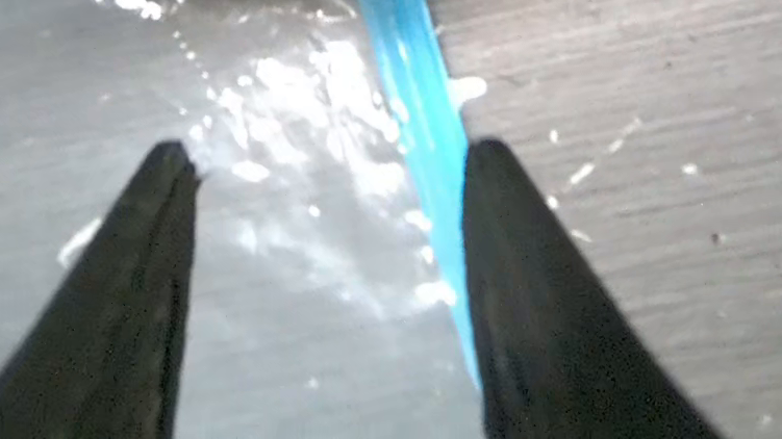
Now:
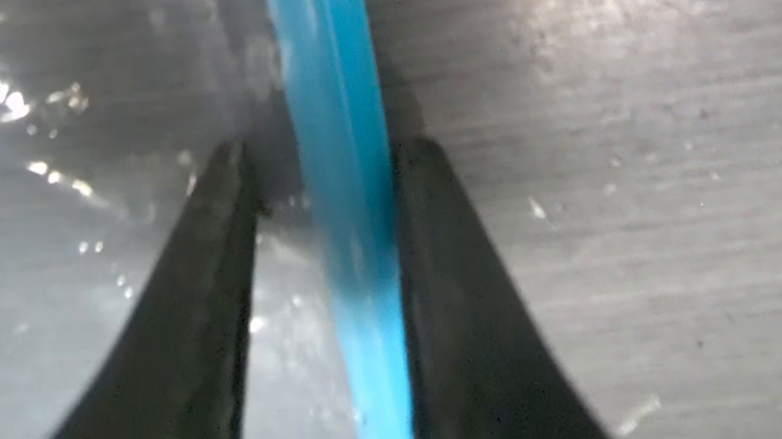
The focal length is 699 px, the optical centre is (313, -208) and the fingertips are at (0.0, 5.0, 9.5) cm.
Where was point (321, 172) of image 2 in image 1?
out of view
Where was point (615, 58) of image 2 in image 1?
out of view
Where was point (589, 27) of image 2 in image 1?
out of view
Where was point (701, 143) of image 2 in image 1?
out of view
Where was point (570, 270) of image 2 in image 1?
[551, 9]
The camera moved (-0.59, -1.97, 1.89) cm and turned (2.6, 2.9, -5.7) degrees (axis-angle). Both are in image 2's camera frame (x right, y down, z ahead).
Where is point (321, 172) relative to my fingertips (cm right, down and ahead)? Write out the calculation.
Match in image 1: out of view, so can't triangulate
Depth by eye ≈ 8.8 cm
Right of the camera ≈ 0.1 cm
Down from the camera ≈ 4.5 cm
From the fingertips = (right, down, depth) - fingertips = (0.1, 4.5, 8.8) - (0.0, 5.0, 9.5) = (0.1, -0.5, -0.7) cm
Would the fingertips close on that exact spot? yes
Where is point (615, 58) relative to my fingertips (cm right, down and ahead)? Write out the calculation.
Match in image 1: out of view, so can't triangulate
Depth by eye ≈ 8.8 cm
Right of the camera ≈ 3.8 cm
Down from the camera ≈ 3.2 cm
From the fingertips = (right, down, depth) - fingertips = (3.8, 3.2, 8.8) - (0.0, 5.0, 9.5) = (3.8, -1.8, -0.7) cm
Would the fingertips close on that exact spot? no
